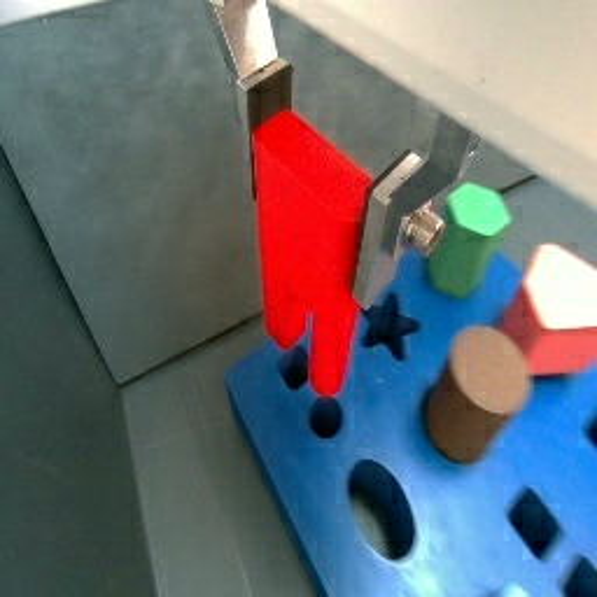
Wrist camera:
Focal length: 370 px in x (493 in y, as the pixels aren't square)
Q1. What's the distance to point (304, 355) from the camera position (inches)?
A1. Roughly 10.3 inches

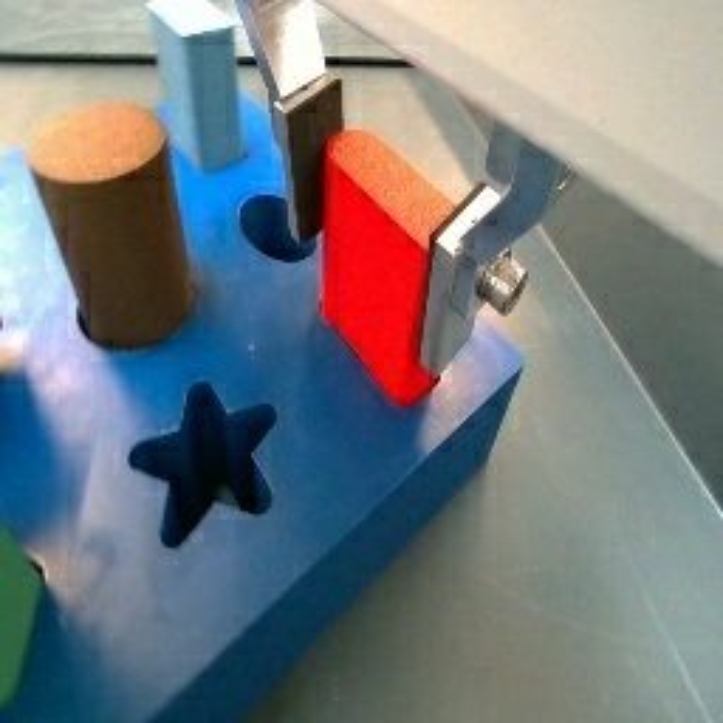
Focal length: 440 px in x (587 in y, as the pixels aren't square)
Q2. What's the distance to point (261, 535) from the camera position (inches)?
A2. Roughly 5.0 inches

